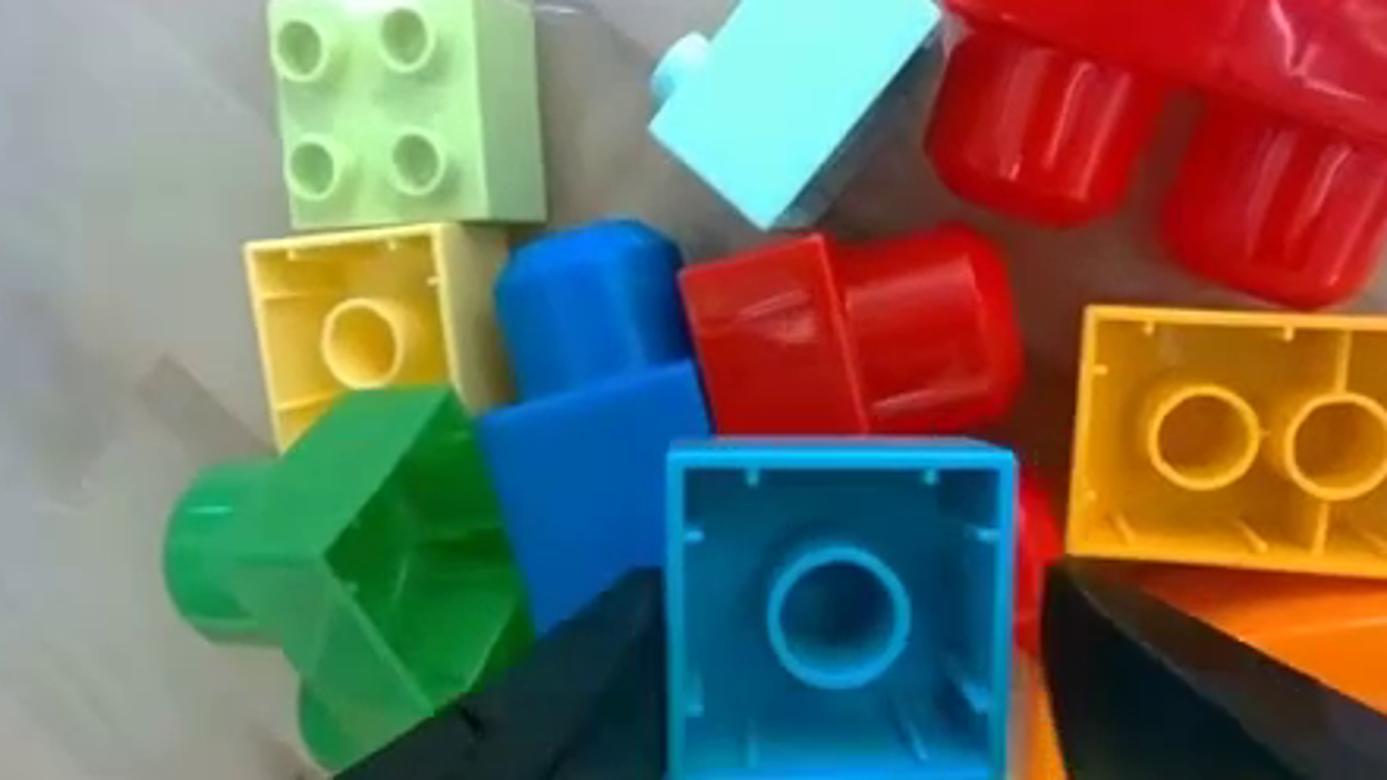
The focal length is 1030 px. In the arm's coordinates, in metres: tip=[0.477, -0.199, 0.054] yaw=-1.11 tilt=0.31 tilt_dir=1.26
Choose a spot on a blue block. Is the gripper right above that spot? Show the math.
Blue block: at (838, 536)
Where the gripper would land: (879, 627)
Error right in the picture ≈ -0.003 m
Error up in the picture ≈ 0.013 m
Picture right, in the arm's axes = (cos(yaw), sin(yaw)) = (cos(-1.11), sin(-1.11)) = (0.445, -0.896)
Picture up, in the arm's axes = (-sin(yaw), cos(yaw)) = (0.896, 0.445)
Move = error right × picture right + error up × picture up = -0.003 × (0.445, -0.896) + 0.013 × (0.896, 0.445) = (0.010, 0.008) m
Target = tip + move = (0.477, -0.199) + (0.010, 0.008) = (0.487, -0.191) m
Length of the move = √(0.010² + 0.008²) = 0.013 m
Lined up (within 0.02 m)? 0.013 < 0.02, so yes
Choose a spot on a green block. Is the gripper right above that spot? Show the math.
Green block: at (397, 61)
Where the gripper would land: (879, 627)
Error right in the picture ≈ -0.072 m
Error up in the picture ≈ 0.067 m
Picture right, in the arm's axes = (cos(yaw), sin(yaw)) = (cos(-1.11), sin(-1.11)) = (0.445, -0.896)
Picture up, in the arm's axes = (-sin(yaw), cos(yaw)) = (0.896, 0.445)
Move = error right × picture right + error up × picture up = -0.072 × (0.445, -0.896) + 0.067 × (0.896, 0.445) = (0.028, 0.094) m
Target = tip + move = (0.477, -0.199) + (0.028, 0.094) = (0.505, -0.105) m
Length of the move = √(0.028² + 0.094²) = 0.098 m
Lined up (within 0.02 m)? 0.098 ≥ 0.02, so no
